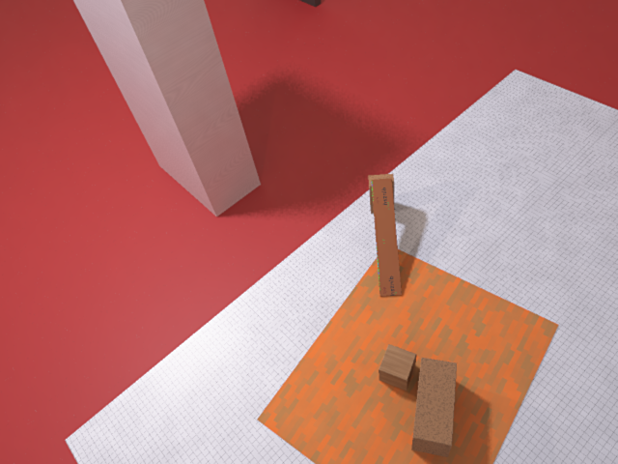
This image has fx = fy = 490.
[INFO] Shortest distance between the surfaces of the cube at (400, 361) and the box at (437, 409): 1.1 centimetres
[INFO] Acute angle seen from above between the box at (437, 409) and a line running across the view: 77°
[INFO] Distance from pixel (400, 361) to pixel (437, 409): 10.4 centimetres
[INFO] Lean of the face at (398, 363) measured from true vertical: 90°
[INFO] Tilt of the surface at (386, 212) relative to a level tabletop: 23°
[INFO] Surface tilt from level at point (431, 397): 0°
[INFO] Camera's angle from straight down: 39°
